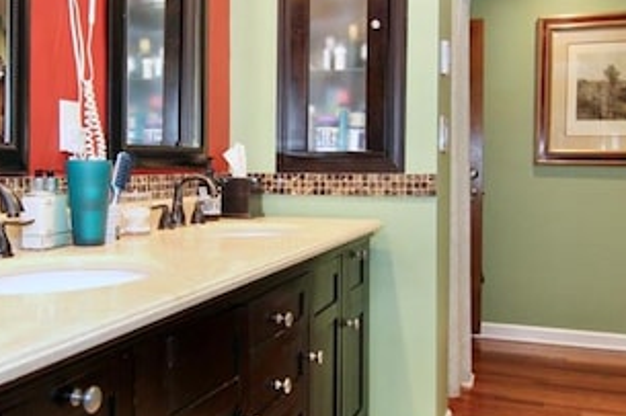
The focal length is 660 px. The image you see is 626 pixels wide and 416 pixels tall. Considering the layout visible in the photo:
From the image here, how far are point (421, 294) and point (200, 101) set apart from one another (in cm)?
106

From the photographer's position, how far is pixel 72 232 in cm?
154

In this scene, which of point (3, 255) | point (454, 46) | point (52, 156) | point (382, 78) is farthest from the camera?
point (454, 46)

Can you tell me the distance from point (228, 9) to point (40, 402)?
82.1 inches

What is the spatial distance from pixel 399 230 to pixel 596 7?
2529 millimetres

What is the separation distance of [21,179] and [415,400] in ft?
5.34

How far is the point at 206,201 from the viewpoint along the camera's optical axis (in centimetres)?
230

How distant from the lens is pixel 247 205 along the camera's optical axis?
2.44 m

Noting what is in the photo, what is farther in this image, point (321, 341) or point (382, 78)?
point (382, 78)

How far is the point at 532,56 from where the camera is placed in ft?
13.8

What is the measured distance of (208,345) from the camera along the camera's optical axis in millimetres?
1165

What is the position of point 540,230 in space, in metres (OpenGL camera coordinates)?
(1.40, -0.14, -4.26)

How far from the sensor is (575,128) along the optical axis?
417cm

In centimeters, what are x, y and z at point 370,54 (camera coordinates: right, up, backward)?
(21, 58, -246)

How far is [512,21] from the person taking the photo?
13.9ft

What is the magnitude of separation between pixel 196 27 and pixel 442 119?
0.97 m

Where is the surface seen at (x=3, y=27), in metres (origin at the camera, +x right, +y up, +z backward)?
(-0.70, 0.41, -1.41)

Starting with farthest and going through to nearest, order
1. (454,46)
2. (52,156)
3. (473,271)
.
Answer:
(473,271) → (454,46) → (52,156)

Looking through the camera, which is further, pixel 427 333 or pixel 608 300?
pixel 608 300

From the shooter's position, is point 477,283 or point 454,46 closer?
point 454,46

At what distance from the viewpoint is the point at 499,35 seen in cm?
425

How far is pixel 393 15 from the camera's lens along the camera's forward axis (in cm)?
240

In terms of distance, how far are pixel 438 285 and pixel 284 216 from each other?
626 millimetres
